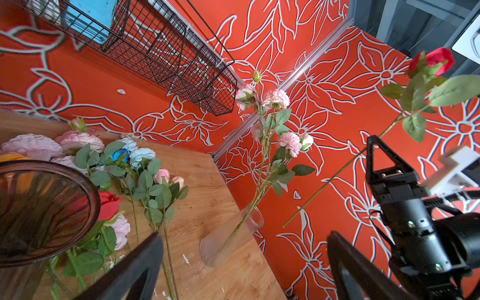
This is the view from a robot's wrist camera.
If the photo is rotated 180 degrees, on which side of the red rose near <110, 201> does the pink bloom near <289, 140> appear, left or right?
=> Left
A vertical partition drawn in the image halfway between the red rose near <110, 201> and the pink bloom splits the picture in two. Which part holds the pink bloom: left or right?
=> Right
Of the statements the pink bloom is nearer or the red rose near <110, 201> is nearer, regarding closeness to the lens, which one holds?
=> The red rose is nearer
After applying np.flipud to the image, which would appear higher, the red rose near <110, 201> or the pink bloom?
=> The red rose
